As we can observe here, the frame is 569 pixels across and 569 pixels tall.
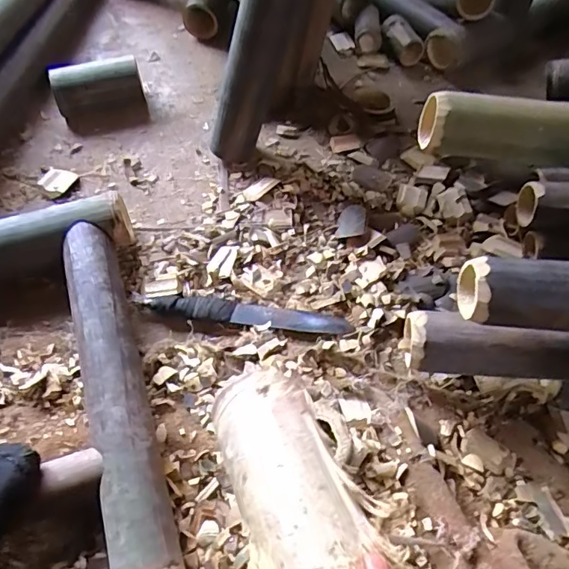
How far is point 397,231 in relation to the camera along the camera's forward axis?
709mm

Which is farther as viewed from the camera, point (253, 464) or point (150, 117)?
point (150, 117)

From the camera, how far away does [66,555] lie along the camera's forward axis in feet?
1.620

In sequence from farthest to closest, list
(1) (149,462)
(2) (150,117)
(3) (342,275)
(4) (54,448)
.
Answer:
(2) (150,117), (3) (342,275), (4) (54,448), (1) (149,462)

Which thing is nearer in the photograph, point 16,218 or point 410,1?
point 16,218

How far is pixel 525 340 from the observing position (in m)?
0.498

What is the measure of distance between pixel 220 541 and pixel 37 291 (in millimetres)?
398

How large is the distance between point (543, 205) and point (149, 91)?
2.255 feet

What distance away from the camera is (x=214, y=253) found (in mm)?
689

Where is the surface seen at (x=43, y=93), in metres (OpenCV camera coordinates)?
(-0.401, -0.319, 0.829)

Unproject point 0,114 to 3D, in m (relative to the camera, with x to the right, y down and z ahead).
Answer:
(-0.446, -0.268, 0.783)

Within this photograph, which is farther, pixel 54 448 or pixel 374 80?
pixel 374 80

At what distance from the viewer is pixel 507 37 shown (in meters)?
0.912

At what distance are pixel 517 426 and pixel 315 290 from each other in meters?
0.287

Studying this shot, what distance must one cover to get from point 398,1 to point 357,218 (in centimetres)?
56.6

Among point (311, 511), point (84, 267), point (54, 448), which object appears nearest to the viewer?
point (311, 511)

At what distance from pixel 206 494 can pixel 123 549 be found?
0.100m

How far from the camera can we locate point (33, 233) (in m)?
0.627

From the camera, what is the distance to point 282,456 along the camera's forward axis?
0.931 feet

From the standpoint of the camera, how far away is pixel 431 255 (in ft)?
2.243

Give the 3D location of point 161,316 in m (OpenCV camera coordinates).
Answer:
(-0.157, 0.041, 0.636)

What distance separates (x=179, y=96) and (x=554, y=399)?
2.494ft

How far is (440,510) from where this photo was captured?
1.585 ft
